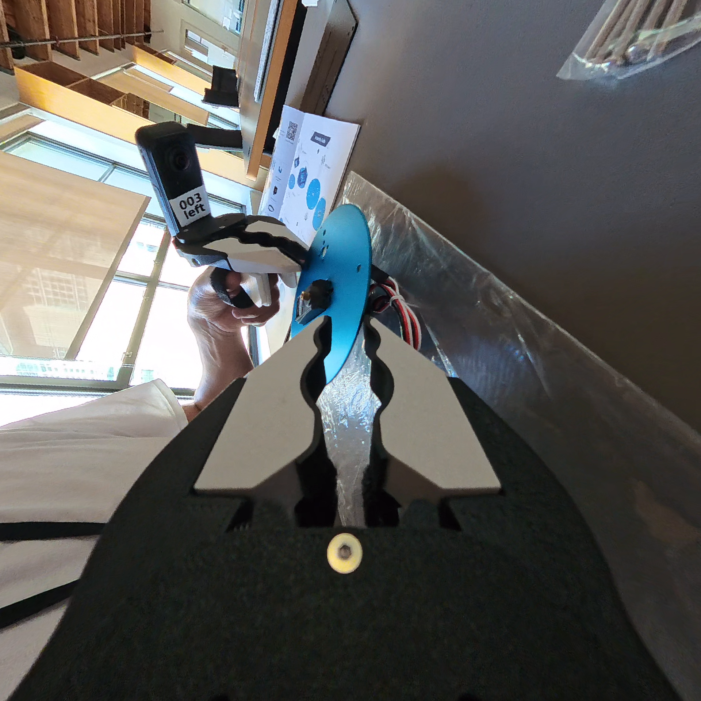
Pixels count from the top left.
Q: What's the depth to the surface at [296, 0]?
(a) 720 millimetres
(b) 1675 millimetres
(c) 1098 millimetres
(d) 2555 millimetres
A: a
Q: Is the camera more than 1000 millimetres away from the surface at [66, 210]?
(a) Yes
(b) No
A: a
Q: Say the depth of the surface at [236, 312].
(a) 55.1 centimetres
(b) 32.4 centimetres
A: b
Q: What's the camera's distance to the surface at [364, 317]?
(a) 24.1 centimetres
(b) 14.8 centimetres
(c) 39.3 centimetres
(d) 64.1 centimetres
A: b
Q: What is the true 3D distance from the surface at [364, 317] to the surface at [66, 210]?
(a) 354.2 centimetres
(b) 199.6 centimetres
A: a
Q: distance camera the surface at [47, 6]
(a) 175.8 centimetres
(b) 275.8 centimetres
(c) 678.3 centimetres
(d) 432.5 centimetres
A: d
